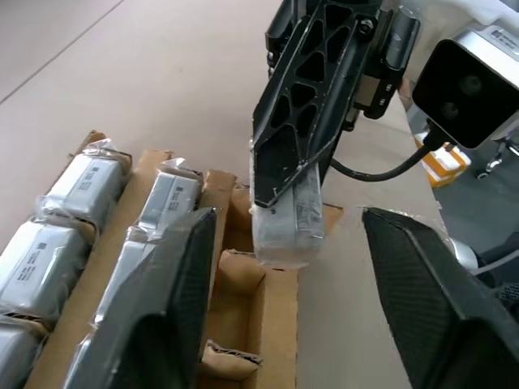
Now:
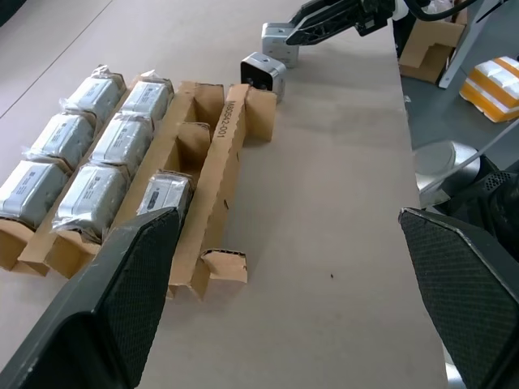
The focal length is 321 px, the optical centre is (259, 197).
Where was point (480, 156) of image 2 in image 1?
[476, 254]
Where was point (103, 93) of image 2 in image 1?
[104, 186]
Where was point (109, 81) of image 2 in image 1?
[114, 165]
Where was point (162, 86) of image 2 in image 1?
[195, 183]
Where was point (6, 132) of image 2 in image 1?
out of view
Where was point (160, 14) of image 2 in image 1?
[155, 57]
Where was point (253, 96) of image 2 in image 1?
hidden
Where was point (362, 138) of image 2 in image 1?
hidden
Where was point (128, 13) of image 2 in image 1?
[115, 49]
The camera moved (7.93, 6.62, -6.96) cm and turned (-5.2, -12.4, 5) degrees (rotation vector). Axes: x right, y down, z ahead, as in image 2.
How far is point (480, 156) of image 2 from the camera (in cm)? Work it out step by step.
Match in image 1: (476, 254)
Lens distortion: small
Without the rotation = (476, 254) rotated by (5.2, 12.4, -5) degrees = (597, 207)
Disparity in x = 597 - 480 = 117 px
Pixels from centre = 597 - 259 = 338 px
Depth = (focal length × move right - pixels from centre × move ahead) / disparity = (321 × 7.93 - 338 × (-6.96)) / 117 = (2545.53 - (-2352.48)) / 117 = 4898.01 / 117 = 41.9 cm
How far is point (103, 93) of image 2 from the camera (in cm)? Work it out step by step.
Match in image 1: (104, 186)
Lens distortion: small
Without the rotation = (104, 186) rotated by (5.2, 12.4, -5) degrees = (181, 168)
Disparity in x = 181 - 103 = 78 px
Pixels from centre = 181 - 259 = -78 px
Depth = (focal length × move right - pixels from centre × move ahead) / disparity = (321 × 7.93 - (-78) × (-6.96)) / 78 = (2545.53 - 542.88) / 78 = 2002.65 / 78 = 25.7 cm
